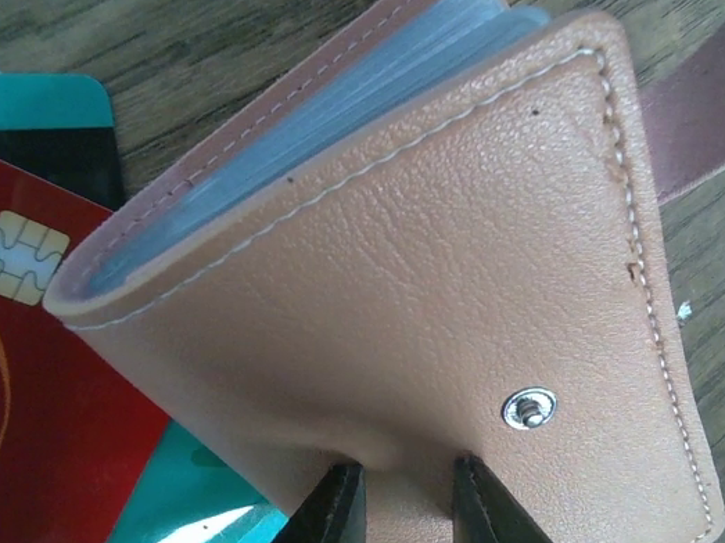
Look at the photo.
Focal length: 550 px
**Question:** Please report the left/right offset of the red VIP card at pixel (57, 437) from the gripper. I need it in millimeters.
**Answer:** 51 millimeters left

